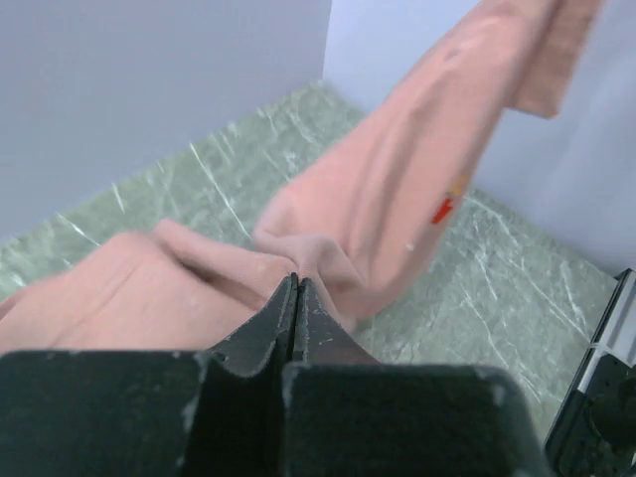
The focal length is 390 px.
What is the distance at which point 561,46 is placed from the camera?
0.865 ft

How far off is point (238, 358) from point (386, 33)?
0.771 m

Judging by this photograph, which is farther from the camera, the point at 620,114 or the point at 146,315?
the point at 620,114

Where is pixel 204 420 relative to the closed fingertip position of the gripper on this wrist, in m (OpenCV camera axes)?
(-0.005, 0.000, -0.111)

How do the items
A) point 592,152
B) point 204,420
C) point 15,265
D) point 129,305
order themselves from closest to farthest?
point 204,420 → point 129,305 → point 15,265 → point 592,152

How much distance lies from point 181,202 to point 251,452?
0.607m

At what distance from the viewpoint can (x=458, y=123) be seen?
25.6 cm

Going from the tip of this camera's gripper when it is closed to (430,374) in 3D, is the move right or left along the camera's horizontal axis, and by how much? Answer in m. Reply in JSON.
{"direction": "right", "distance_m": 0.016}

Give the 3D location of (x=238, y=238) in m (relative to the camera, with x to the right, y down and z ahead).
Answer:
(-0.120, -0.003, 0.594)

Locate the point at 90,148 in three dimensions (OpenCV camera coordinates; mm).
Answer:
(-329, -135, 562)

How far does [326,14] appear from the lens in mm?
763

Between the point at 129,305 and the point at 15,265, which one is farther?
the point at 15,265

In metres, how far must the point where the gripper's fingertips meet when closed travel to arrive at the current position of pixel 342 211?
0.119

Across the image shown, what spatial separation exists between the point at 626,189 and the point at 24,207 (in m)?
0.883

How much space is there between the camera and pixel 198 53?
600mm

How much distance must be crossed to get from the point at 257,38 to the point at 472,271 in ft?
1.755

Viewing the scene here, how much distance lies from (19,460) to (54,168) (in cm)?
62.4

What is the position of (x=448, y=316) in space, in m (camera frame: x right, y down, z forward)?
(0.192, 0.110, 0.564)

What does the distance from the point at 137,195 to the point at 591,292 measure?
748 millimetres

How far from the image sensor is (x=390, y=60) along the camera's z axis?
0.739 m

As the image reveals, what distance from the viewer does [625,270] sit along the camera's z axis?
659 millimetres

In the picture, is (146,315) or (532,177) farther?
(532,177)

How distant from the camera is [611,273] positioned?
67.2 centimetres

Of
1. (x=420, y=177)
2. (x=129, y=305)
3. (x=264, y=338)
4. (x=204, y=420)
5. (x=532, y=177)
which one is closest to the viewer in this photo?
(x=204, y=420)

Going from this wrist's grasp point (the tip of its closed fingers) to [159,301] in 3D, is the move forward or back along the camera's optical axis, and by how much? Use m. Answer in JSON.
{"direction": "forward", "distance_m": 0.084}

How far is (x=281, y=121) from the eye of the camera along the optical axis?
76.7 centimetres

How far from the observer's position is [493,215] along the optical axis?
694 millimetres
